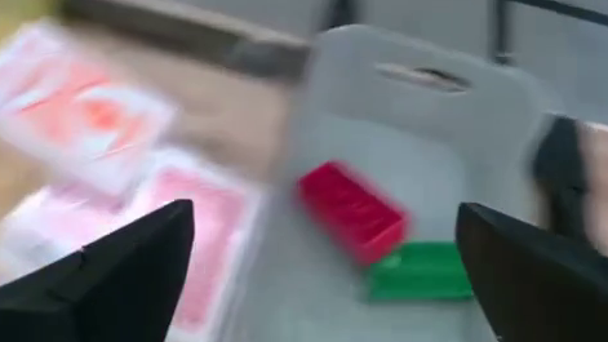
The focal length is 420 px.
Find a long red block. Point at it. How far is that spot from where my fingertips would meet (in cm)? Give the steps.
Where the fingertips would meet: at (328, 218), depth ≈ 10.9 cm
Long red block: at (367, 223), depth ≈ 22.9 cm
Forward = object depth − fingertip depth = 22.9 − 10.9 = 12.0 cm
Right of the fingertips ≈ 3.3 cm
Down from the fingertips ≈ 2.4 cm
Distance = √(forward² + right² + down²) = √(12.0² + 3.3² + 2.4²) = 12.7 cm
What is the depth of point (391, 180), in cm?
29.1
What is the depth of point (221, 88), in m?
0.310
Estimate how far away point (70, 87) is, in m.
0.223
